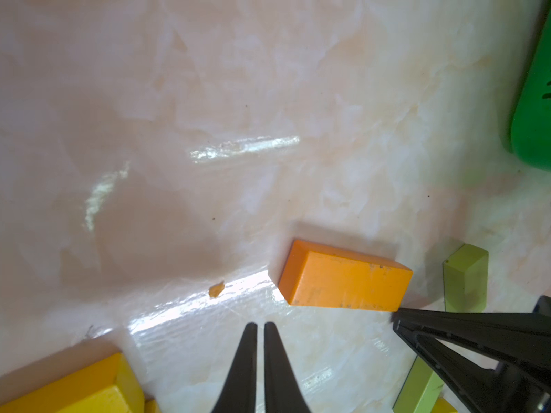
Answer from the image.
Seen from the camera, pixel (356, 144) lies at a depth of 4.9 inches.
Of pixel (472, 86) and pixel (90, 239), the more distant from the viewpoint is pixel (472, 86).
Along the camera's viewing axis, pixel (300, 326) is 5.5 inches out.
In the real scene, pixel (90, 239) and pixel (199, 370) are separated by 3.2 inches, point to point.
distance from pixel (300, 326) to pixel (472, 86) is roughly 7.0 inches
Looking through the camera, pixel (199, 370) is about 4.7 inches away.
Seen from the camera, pixel (396, 206) lies at a depth of 5.9 inches.
